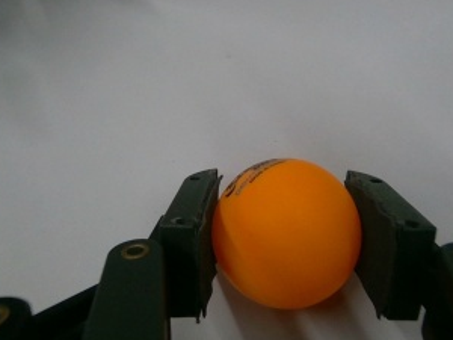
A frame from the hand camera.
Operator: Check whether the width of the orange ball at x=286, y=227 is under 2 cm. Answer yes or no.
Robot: No
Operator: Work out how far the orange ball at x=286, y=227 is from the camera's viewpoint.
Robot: Roughly 62 mm from the viewpoint.
